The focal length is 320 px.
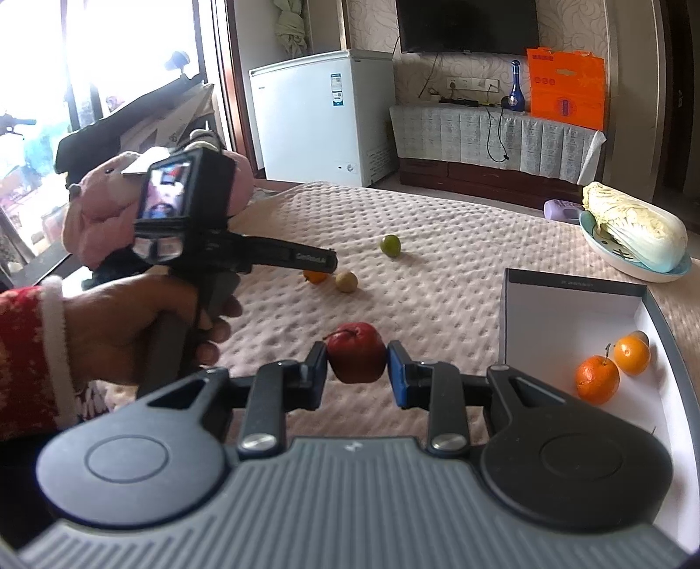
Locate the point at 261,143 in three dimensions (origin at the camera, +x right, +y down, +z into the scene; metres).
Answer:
(-0.663, -0.892, 2.121)

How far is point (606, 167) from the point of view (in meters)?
1.477

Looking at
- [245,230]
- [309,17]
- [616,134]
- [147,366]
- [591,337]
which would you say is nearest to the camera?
[147,366]

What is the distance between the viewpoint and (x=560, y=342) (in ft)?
0.830

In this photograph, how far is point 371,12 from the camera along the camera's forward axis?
71.14 inches

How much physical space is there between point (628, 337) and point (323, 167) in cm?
194.9

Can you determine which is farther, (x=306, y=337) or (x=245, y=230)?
(x=245, y=230)

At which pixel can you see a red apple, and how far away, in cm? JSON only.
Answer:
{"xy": [355, 352], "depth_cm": 12.8}

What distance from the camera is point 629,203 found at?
1.091 feet

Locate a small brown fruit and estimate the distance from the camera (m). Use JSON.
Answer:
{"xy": [346, 281], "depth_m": 0.353}

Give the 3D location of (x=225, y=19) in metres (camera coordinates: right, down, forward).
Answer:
(-0.924, -1.775, 1.666)

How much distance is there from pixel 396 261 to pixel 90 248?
1.640 ft

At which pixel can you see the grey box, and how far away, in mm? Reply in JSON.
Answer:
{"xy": [569, 280], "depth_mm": 274}

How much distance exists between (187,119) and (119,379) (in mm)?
1261

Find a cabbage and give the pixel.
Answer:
[635,228]

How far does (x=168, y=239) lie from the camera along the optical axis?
187 mm

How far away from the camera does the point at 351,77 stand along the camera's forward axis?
1.552 meters

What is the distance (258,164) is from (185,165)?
238.4cm

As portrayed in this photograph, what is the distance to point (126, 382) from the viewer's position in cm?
18.1

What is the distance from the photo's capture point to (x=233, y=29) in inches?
68.77

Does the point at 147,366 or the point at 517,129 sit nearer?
the point at 147,366
